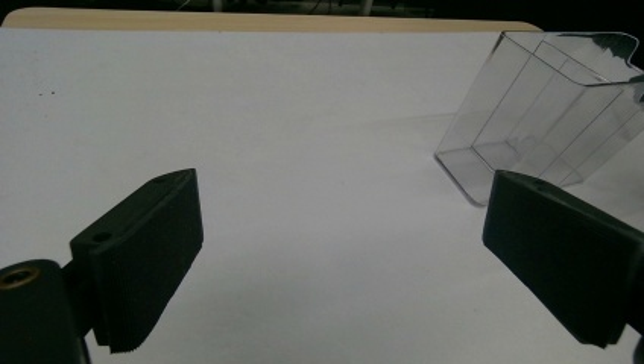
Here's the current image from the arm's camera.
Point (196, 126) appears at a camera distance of 250 mm.
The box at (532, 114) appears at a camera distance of 196 mm.
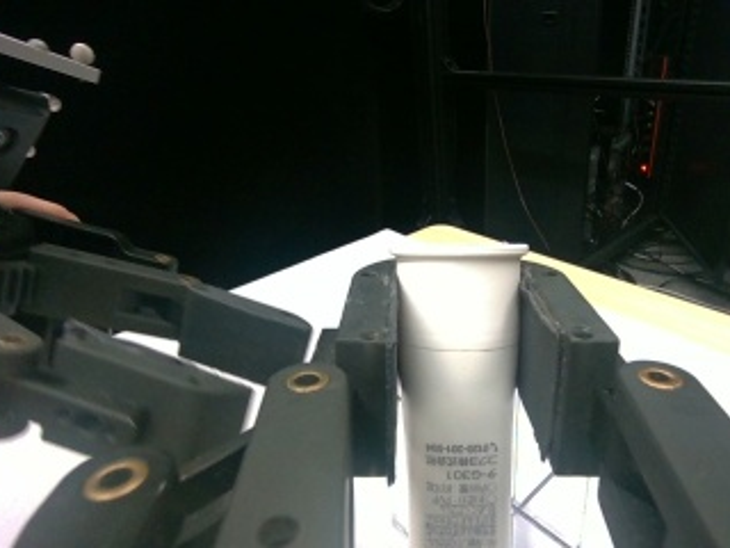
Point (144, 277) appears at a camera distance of 155 mm.
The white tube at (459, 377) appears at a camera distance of 87 mm.
